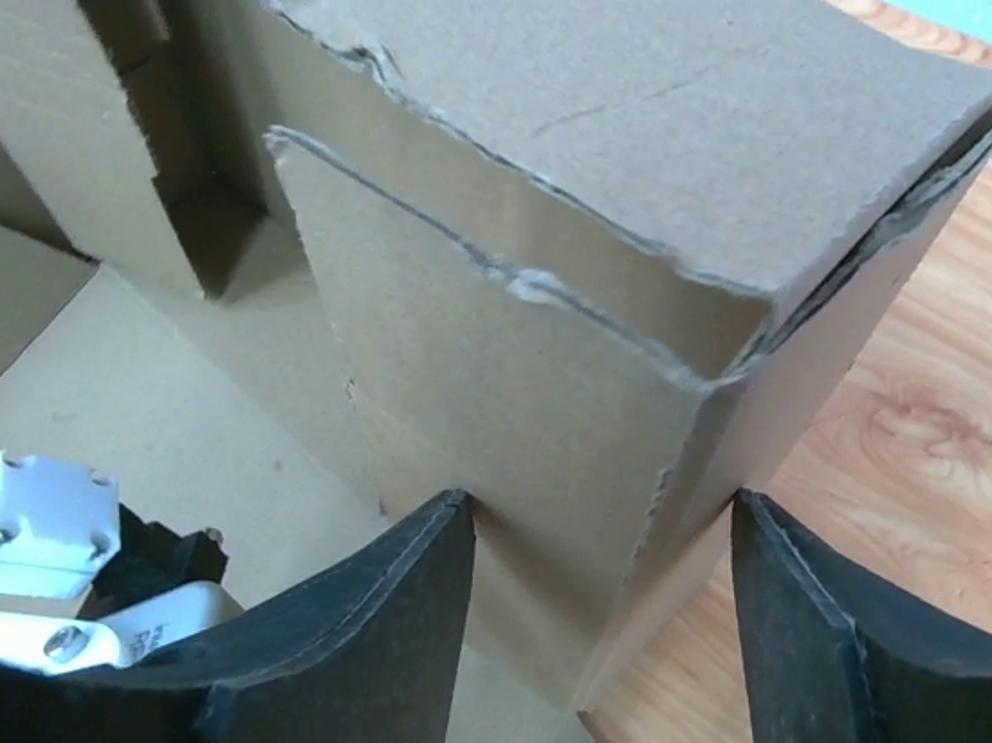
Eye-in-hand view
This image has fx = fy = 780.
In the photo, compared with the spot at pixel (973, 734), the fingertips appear higher.
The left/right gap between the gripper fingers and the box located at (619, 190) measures 8 millimeters to the right.
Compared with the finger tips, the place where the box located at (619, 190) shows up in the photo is higher.
